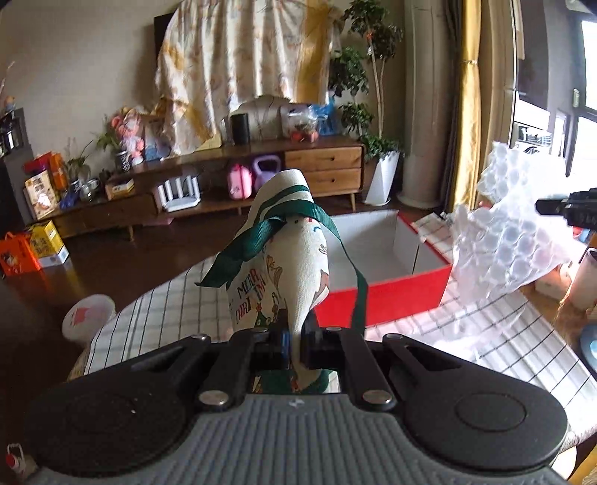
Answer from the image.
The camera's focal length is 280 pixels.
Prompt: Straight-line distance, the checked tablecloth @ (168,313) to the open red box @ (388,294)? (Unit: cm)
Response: The distance is about 40.7 cm.

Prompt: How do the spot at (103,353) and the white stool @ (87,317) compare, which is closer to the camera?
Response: The closer one is the spot at (103,353).

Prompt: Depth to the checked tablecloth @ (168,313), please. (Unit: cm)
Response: 49.9 cm or so.

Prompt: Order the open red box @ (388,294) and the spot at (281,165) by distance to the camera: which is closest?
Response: The open red box @ (388,294) is nearer.

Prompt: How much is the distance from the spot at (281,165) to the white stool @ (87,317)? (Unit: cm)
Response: Just about 135.3 cm.

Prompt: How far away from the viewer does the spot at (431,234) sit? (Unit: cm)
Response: Somewhere near 69.1 cm.

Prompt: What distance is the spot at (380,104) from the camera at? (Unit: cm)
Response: Maybe 168.8 cm.

